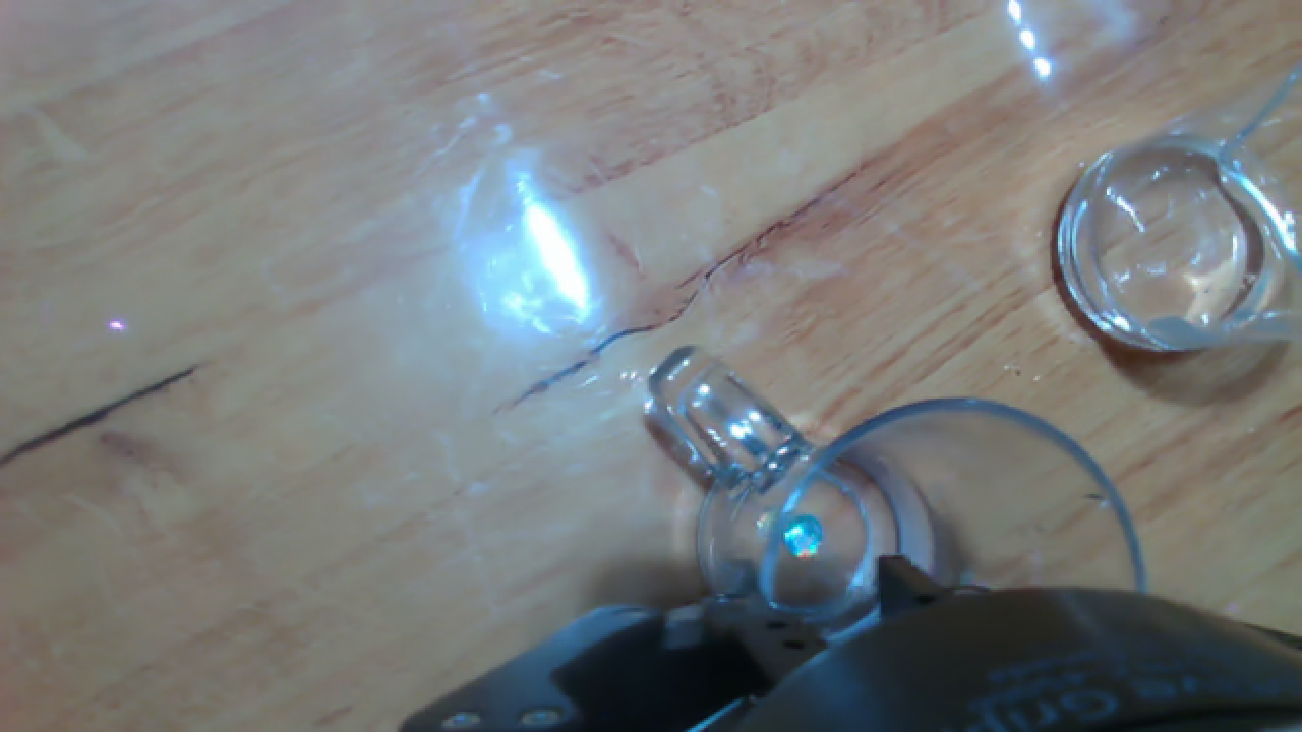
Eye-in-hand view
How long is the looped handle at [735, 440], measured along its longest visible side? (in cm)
around 5.5 cm
